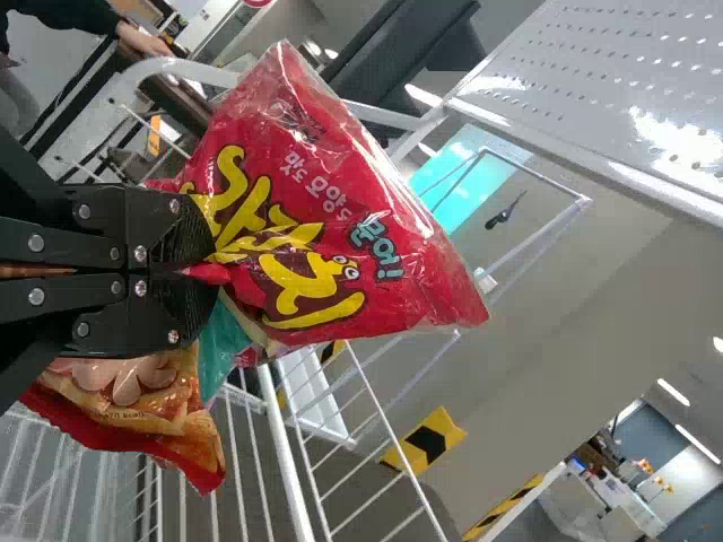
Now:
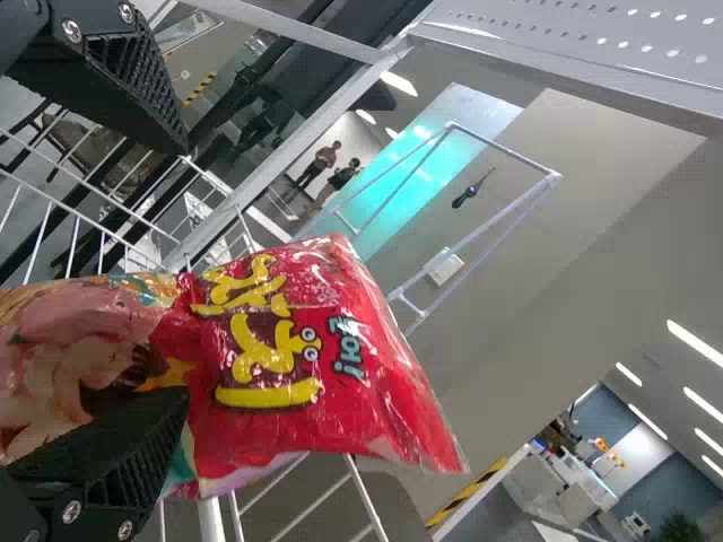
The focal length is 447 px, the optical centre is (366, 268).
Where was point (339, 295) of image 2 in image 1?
moved
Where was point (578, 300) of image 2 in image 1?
[612, 320]
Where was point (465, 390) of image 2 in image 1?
[499, 406]
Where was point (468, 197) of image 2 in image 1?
[499, 221]
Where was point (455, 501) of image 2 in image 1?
[491, 517]
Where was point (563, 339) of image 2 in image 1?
[596, 358]
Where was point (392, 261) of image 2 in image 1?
hidden
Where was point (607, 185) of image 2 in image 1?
[638, 208]
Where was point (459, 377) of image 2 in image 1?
[493, 394]
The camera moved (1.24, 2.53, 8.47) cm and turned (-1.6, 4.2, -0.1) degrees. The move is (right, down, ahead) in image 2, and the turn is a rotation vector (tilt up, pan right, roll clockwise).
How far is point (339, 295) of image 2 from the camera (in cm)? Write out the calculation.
Match in image 1: it moved, so can't triangulate
Depth by eye ~ 22.0 cm
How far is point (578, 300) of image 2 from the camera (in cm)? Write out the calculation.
Match in image 1: (612, 320)
Lens distortion: small
Corrected for the turn = (612, 320) rotated by (1.6, -4.2, 0.1) degrees = (570, 306)
Shift in x = 570 - 578 = -8 px, too small to triangulate
Depth by eye ~ 143.7 cm
